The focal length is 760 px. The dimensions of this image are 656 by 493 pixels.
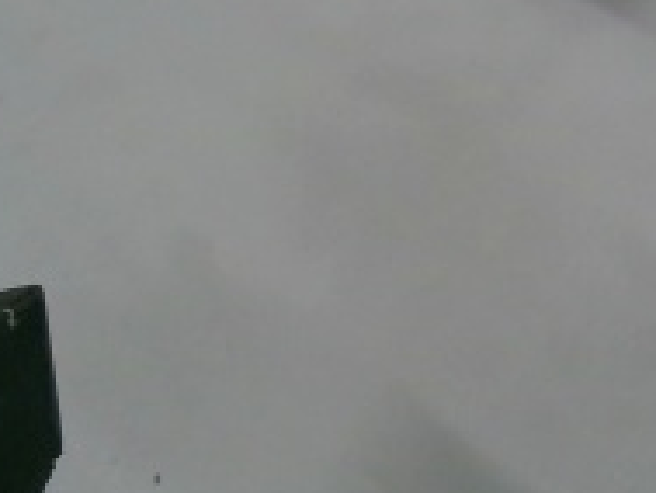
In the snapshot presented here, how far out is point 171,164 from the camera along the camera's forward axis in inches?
7.21

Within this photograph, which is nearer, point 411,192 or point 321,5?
point 411,192

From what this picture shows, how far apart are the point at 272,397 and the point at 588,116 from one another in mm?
105

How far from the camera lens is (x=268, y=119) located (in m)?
0.189

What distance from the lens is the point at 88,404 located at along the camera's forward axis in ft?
0.509

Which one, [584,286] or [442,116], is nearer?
[584,286]

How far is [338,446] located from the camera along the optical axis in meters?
0.150

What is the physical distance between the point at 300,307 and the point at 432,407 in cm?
3.6

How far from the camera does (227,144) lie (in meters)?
0.186

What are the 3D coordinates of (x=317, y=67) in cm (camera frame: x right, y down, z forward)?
(-0.3, -4.6, 19.7)

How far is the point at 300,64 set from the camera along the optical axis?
0.198m

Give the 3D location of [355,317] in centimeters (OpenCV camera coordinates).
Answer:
(0.6, 1.5, 16.3)

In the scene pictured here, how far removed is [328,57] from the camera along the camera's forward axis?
0.199m

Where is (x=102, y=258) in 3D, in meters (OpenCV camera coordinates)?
(-0.051, 0.003, 0.171)

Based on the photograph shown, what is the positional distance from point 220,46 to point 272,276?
0.069 metres

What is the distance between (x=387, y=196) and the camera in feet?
0.584

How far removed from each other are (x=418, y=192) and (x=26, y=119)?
99 mm

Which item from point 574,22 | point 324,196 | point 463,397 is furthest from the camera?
point 574,22

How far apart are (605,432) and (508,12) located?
11.6cm

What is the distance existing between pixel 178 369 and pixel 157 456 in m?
0.018

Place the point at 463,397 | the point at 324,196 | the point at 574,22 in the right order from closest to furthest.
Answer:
the point at 463,397 → the point at 324,196 → the point at 574,22

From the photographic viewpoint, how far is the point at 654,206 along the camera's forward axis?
0.577ft
